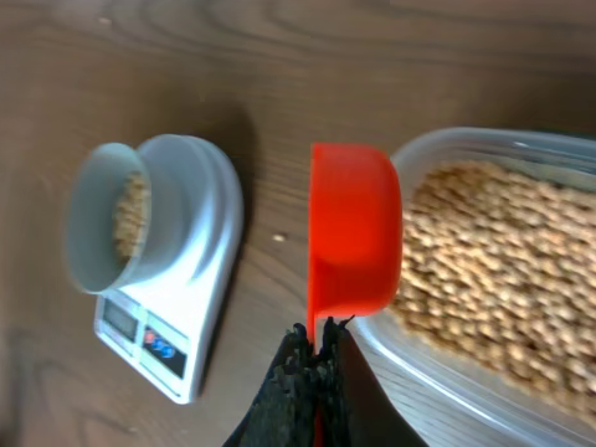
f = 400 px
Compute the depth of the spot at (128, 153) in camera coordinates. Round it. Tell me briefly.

Looks like 32 centimeters.

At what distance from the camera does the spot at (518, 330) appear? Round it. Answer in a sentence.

I'd estimate 18 centimeters.

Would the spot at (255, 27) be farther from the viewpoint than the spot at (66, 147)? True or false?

False

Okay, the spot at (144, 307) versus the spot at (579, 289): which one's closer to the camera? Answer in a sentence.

That's the spot at (579, 289).

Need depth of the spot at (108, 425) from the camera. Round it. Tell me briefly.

42 centimeters or so.

